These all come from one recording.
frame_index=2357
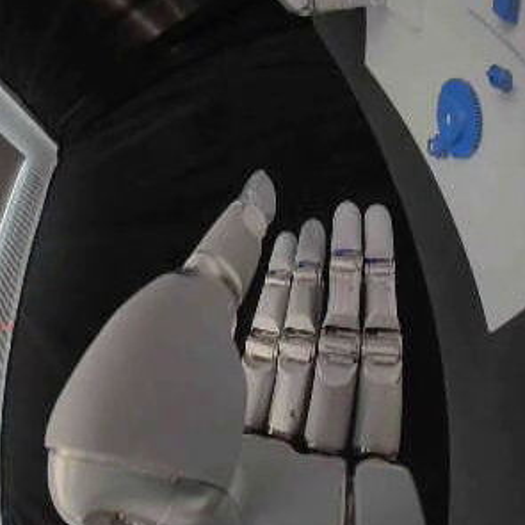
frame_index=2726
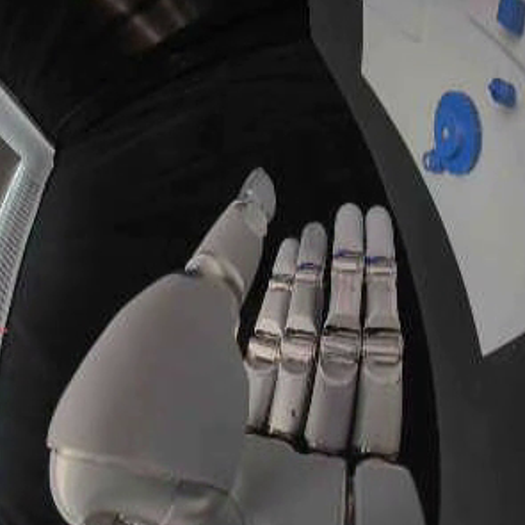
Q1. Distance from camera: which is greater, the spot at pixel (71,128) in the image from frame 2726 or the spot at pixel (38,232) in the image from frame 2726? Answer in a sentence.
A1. When the spot at pixel (71,128) in the image from frame 2726 and the spot at pixel (38,232) in the image from frame 2726 are compared by camera distance, the farther is the spot at pixel (71,128) in the image from frame 2726.

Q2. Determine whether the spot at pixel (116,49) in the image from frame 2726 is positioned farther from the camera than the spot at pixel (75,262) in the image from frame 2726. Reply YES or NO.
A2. YES

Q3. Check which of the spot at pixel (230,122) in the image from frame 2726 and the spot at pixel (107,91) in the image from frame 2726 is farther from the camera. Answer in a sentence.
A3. Comparing the spot at pixel (230,122) in the image from frame 2726 with the spot at pixel (107,91) in the image from frame 2726, the object at greater depth is the spot at pixel (107,91) in the image from frame 2726.

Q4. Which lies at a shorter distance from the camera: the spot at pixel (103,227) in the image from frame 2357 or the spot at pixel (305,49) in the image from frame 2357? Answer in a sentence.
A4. Of the spot at pixel (305,49) in the image from frame 2357 and the spot at pixel (103,227) in the image from frame 2357, the one nearer the lens is the spot at pixel (103,227) in the image from frame 2357.

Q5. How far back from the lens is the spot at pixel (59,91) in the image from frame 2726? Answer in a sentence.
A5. The camera is separated from the spot at pixel (59,91) in the image from frame 2726 by 1043 mm.

